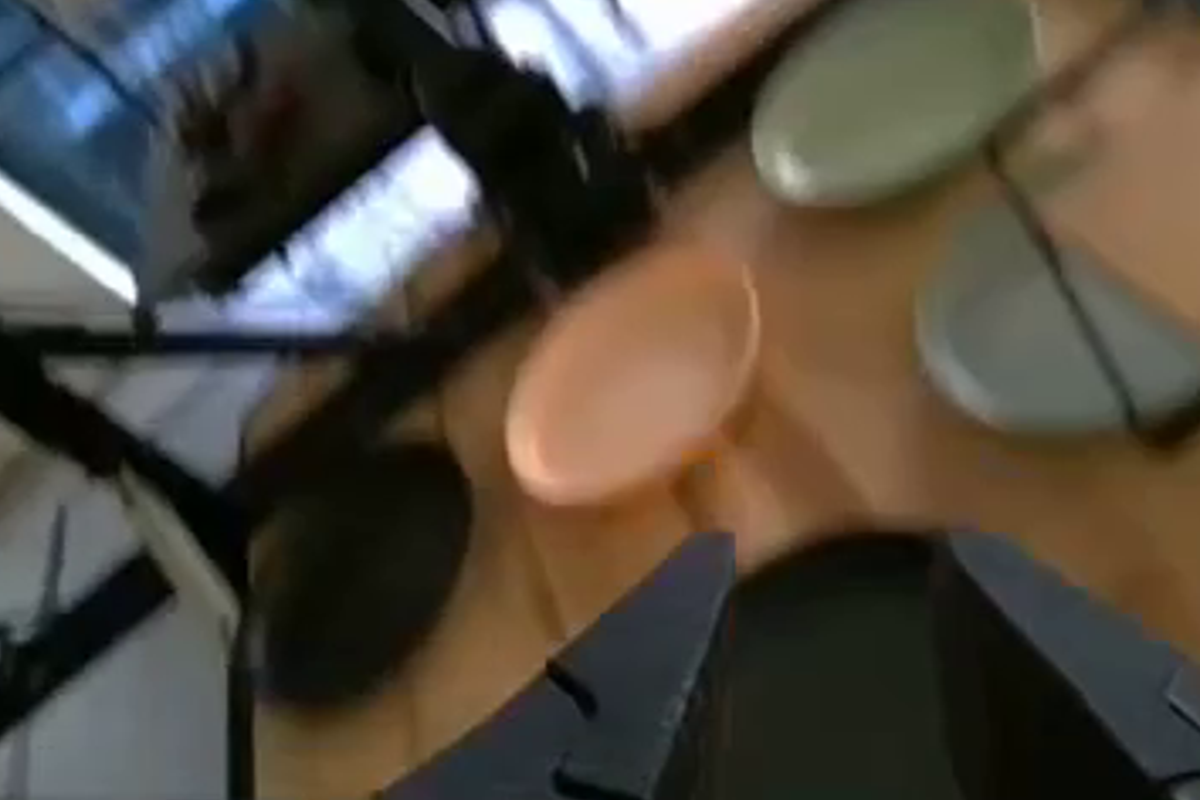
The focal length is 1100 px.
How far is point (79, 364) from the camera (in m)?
0.760
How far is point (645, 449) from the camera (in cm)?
66.2
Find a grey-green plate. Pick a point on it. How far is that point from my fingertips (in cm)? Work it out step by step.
Where the fingertips would meet: at (836, 571), depth: about 10.9 cm
Grey-green plate: at (886, 96), depth: about 74.5 cm
Forward = object depth - fingertip depth = 74.5 - 10.9 = 63.6 cm
Right of the fingertips: about 9.6 cm
Down from the fingertips: about -21.3 cm
Distance = sqrt(forward^2 + right^2 + down^2) = sqrt(63.6^2 + 9.6^2 + (-21.3)^2) = 67.8 cm
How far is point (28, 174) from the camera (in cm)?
327.2
